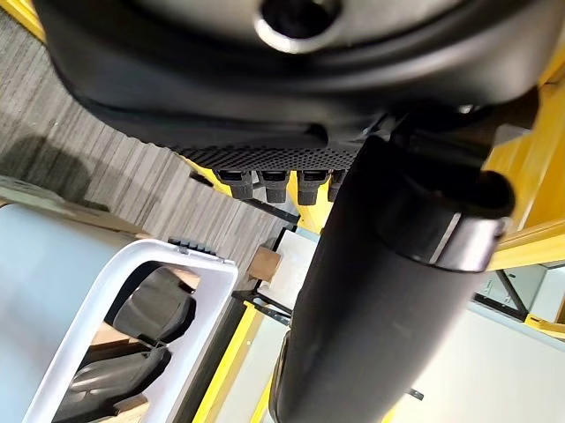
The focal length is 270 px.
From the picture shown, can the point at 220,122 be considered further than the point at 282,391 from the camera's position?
No

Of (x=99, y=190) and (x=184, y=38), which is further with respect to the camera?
(x=99, y=190)

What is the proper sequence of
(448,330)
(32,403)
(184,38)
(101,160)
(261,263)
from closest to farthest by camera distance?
(184,38), (448,330), (32,403), (101,160), (261,263)

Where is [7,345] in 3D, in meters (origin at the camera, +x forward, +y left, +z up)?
(0.376, 0.412, -0.172)

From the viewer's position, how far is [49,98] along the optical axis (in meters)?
0.581

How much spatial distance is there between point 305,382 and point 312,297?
0.086ft

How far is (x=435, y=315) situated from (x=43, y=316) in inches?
19.94

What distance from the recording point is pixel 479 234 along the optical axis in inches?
2.01

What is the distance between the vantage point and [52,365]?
33.9 centimetres

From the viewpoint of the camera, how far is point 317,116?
0.191 feet

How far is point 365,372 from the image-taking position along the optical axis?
6.9 centimetres

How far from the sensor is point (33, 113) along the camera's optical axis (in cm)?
56.6

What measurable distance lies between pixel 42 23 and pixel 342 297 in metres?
0.079

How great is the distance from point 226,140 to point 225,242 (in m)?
1.388

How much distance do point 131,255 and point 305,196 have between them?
0.320 m

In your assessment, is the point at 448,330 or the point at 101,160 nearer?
the point at 448,330

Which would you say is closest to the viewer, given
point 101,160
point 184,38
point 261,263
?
point 184,38

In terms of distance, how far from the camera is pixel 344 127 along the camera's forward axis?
6.1 centimetres

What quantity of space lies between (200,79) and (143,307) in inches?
21.17

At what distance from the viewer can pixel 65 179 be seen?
0.670 meters

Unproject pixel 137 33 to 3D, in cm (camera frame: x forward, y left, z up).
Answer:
(4.3, 2.5, 3.1)

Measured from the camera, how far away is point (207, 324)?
0.677 m

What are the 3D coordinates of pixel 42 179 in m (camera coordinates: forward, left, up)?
(0.629, 0.595, 0.109)
